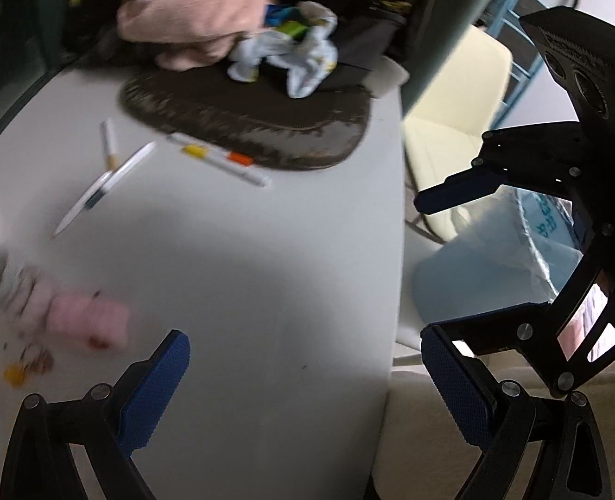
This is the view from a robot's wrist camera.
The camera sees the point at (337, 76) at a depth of 39.2 cm.
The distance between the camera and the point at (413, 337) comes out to 56.9 cm.
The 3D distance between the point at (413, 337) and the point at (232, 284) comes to 43.8 cm.
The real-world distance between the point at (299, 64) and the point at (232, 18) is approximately 12.8 cm.
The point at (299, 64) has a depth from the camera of 36.8 cm.
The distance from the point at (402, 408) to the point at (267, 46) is 53.3 cm.
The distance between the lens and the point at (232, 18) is 29.9 cm.
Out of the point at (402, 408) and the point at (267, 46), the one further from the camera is the point at (267, 46).
